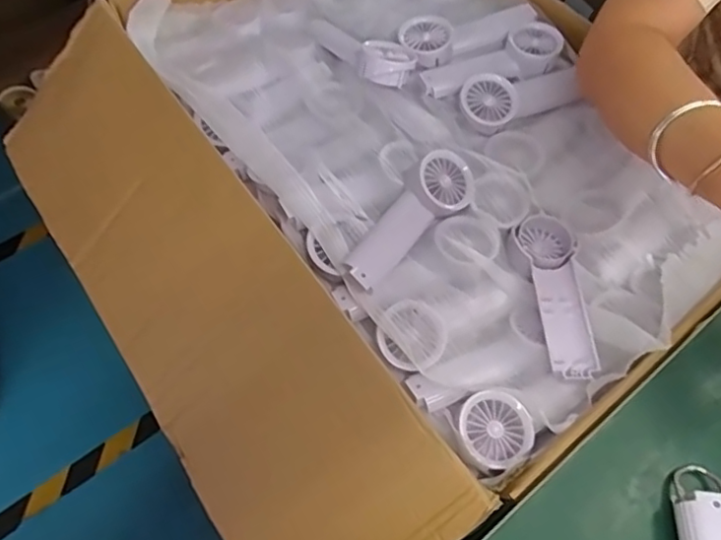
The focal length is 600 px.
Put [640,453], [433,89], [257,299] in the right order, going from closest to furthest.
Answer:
[640,453] < [257,299] < [433,89]

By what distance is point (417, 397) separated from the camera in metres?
0.52

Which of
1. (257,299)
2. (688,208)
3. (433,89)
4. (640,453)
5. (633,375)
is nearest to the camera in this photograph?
(640,453)

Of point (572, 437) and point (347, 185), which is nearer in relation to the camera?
point (572, 437)

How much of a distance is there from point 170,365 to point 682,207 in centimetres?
53.4

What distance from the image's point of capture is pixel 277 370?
0.52m

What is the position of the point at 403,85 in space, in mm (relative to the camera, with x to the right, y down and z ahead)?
(48, -206, 670)

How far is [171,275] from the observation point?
0.59 m

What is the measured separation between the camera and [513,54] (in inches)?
27.68

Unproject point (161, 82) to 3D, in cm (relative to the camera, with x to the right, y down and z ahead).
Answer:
(-20.5, -19.3, 62.0)

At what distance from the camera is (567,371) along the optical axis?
0.51 meters

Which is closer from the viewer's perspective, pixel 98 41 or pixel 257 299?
pixel 257 299

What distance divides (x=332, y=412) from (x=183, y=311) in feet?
0.61

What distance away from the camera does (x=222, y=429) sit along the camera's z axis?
53.3 cm

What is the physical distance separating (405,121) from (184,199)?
0.811 ft

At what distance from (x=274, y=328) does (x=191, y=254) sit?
12.3 cm

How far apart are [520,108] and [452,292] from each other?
0.798 ft

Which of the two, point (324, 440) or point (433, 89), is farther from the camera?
point (433, 89)

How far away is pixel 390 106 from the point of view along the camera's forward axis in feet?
2.19

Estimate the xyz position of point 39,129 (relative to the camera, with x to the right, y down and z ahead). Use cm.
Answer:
(-37.3, -16.3, 70.1)

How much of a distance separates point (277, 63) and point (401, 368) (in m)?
0.40

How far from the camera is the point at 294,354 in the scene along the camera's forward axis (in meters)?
0.52

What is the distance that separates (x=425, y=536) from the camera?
43.1 cm
